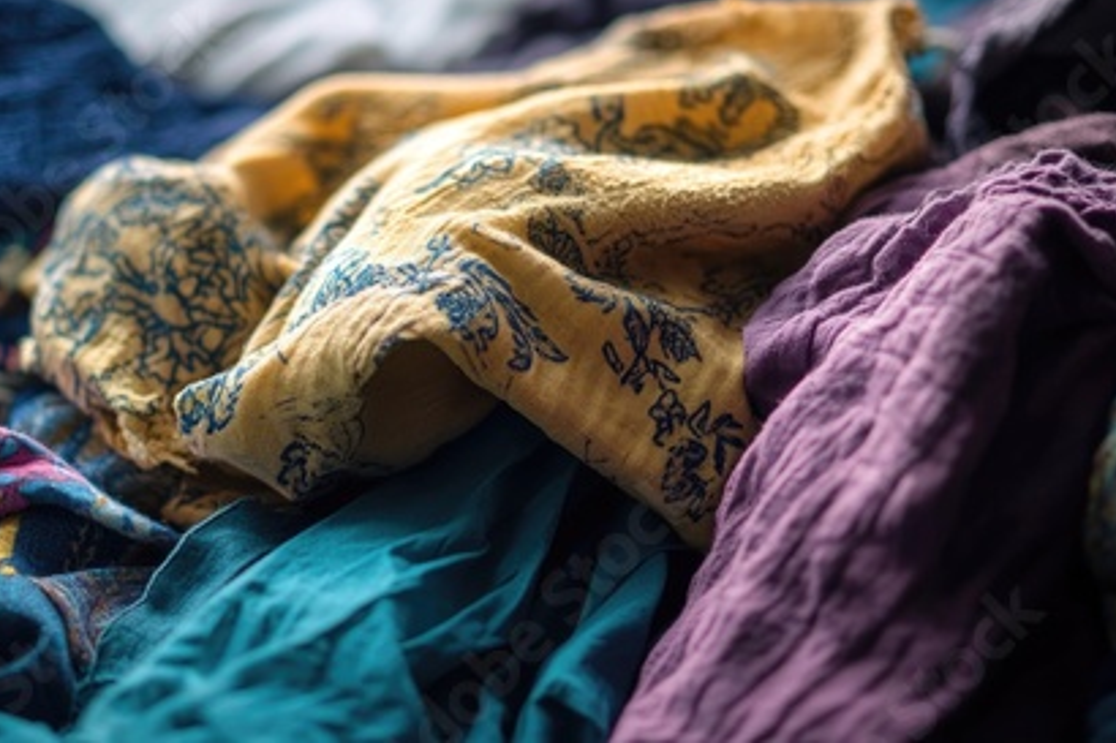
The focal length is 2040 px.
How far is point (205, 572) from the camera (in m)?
0.729
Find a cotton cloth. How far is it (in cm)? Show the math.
Position in the image: (480, 257)
Edge pixels: (39, 371), (921, 134)
Size in pixels = √((921 - 39)² + (371 - 134)²) = 913 px
Actual size ≈ 35.0 cm
Distance = focal length · actual size / size in pixels = 2040 · 35.0 / 913 = 78.2 cm
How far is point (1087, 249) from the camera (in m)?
0.676
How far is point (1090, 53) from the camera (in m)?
0.838
